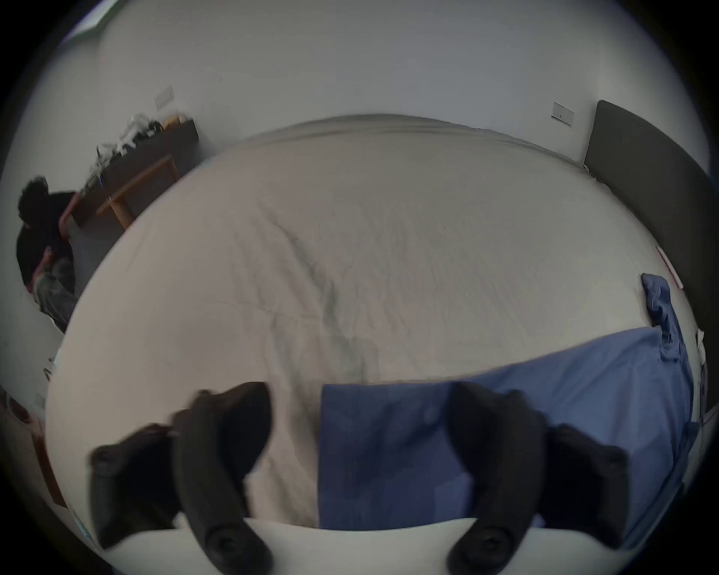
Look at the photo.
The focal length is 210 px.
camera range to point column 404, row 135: 52.4 cm
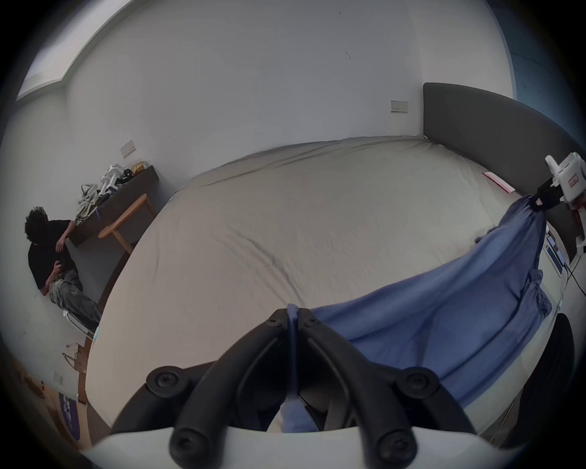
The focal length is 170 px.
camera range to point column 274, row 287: 34.3 cm
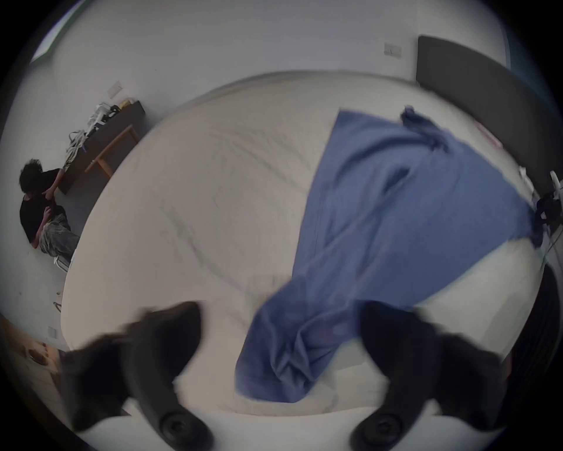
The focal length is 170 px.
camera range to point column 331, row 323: 11.9 cm
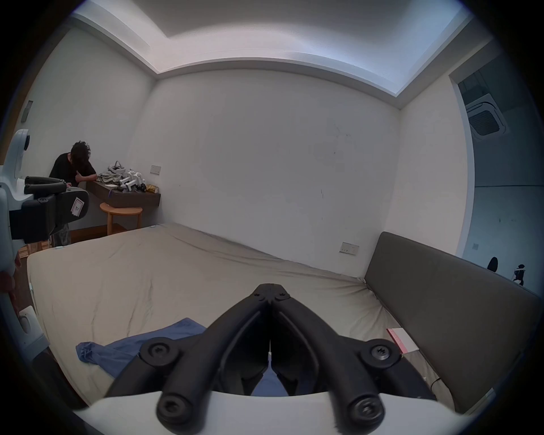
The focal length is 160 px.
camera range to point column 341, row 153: 128.3 cm
